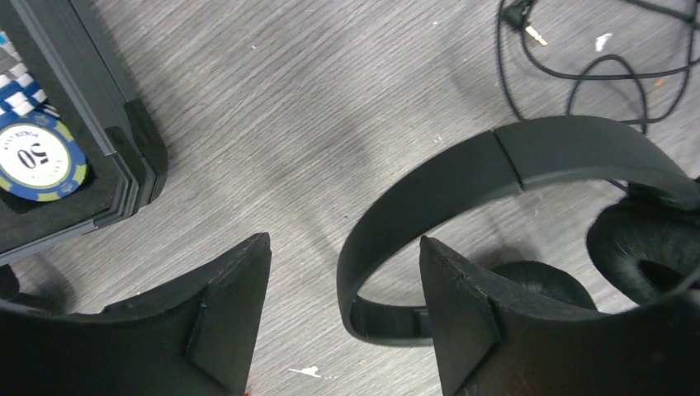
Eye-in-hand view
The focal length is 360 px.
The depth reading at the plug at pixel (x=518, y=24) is 19 centimetres.
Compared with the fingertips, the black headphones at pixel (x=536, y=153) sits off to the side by 6 centimetres right.
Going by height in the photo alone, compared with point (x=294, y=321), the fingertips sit higher.
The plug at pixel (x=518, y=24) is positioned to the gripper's right.
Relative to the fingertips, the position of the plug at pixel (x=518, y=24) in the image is higher.
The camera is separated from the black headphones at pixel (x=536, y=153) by 10 centimetres.
